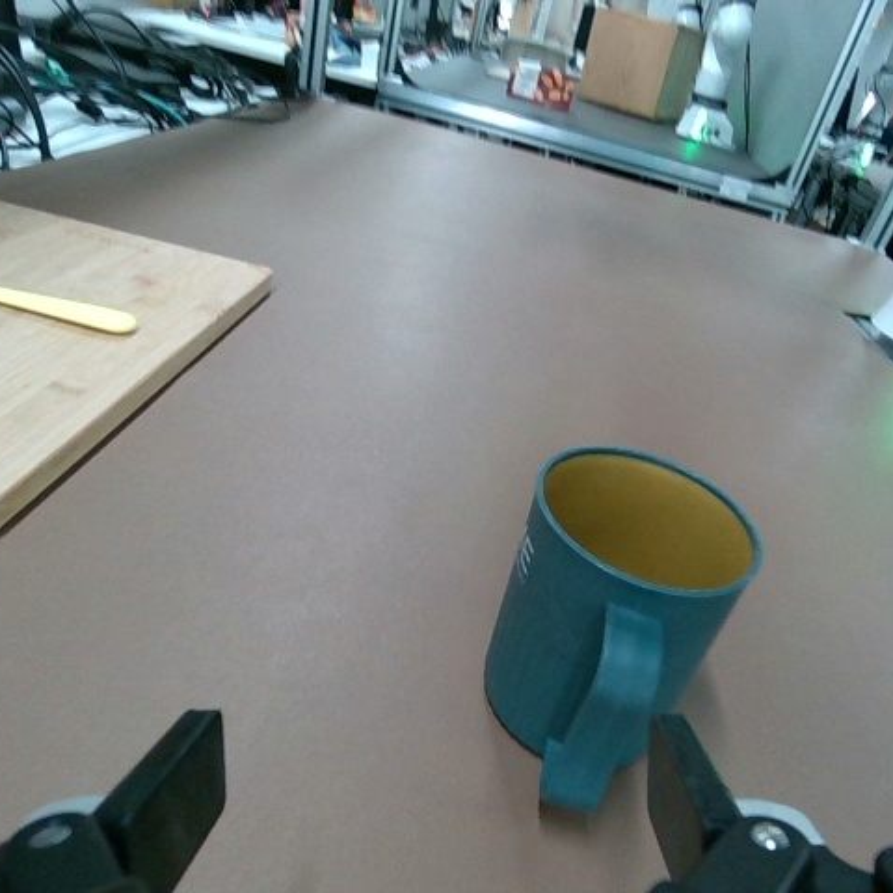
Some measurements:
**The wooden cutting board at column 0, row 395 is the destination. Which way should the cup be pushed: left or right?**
left

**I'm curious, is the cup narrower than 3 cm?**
no

